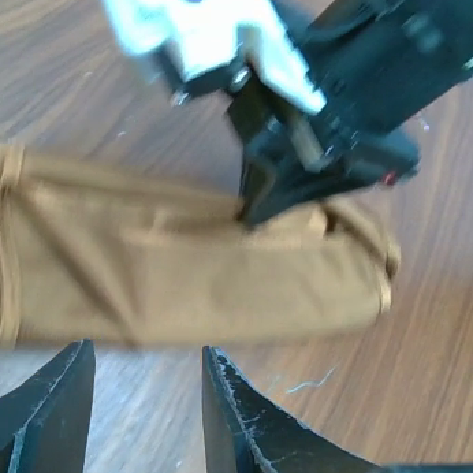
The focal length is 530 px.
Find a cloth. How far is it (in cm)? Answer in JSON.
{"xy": [67, 249], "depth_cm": 25.7}
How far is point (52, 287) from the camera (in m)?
0.25
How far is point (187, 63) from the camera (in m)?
0.15
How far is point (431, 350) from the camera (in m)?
0.38
